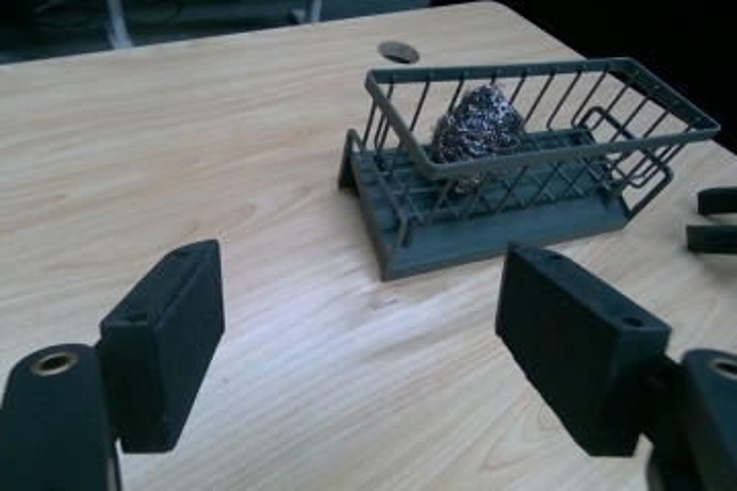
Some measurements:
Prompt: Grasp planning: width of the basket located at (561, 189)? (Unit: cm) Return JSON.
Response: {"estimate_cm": 13.3}

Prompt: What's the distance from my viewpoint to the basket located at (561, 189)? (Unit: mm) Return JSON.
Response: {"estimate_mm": 352}

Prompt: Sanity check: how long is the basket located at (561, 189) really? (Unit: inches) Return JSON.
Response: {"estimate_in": 10.0}

